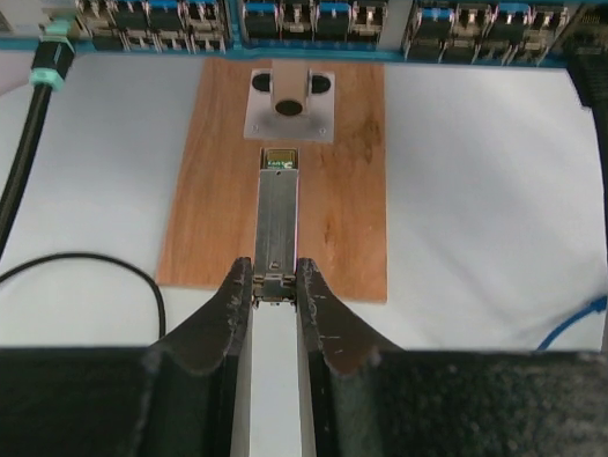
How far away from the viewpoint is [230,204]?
457 mm

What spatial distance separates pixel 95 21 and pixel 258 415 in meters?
0.331

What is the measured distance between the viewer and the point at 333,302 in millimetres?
104

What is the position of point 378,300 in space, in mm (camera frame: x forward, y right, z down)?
(427, 69, 67)

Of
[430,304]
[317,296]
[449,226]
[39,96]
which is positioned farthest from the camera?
[449,226]

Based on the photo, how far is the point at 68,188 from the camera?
469mm

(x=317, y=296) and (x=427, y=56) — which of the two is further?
(x=427, y=56)

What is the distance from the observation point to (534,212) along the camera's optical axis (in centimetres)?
47.8

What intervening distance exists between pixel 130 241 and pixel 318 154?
214 mm

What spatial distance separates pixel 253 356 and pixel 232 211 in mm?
143

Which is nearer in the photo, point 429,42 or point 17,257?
point 429,42

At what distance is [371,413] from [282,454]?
38.3 centimetres

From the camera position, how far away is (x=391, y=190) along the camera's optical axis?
18.95 inches

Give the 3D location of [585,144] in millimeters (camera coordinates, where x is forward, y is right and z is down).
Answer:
(514, 315, -95)

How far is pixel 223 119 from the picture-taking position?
1.634ft

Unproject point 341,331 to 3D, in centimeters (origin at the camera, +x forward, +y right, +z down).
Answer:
(8.7, 0.7, 2.0)

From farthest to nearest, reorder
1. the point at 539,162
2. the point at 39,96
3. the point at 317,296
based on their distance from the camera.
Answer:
the point at 539,162 → the point at 39,96 → the point at 317,296

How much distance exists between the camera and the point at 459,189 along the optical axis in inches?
19.12

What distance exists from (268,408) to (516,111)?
0.424 meters

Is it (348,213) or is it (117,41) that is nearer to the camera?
(117,41)

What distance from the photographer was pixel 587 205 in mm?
483

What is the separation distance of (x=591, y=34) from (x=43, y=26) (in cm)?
23.3

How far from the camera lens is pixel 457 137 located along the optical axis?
0.512 metres
